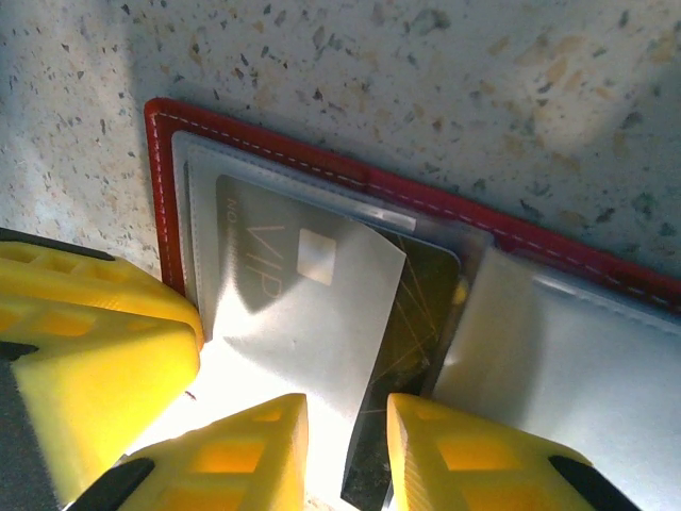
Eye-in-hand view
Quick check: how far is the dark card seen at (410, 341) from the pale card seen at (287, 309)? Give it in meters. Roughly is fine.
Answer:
0.03
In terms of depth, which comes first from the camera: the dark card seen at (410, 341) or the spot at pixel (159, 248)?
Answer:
dark card seen at (410, 341)
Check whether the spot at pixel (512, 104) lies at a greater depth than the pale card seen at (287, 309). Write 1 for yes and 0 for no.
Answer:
0
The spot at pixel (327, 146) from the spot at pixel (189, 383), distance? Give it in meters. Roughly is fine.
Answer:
0.07
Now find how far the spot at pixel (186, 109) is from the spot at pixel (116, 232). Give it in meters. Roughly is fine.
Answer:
0.06
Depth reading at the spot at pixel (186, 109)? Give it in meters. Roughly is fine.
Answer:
0.10
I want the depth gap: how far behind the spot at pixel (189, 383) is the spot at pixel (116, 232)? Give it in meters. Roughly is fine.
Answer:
0.03
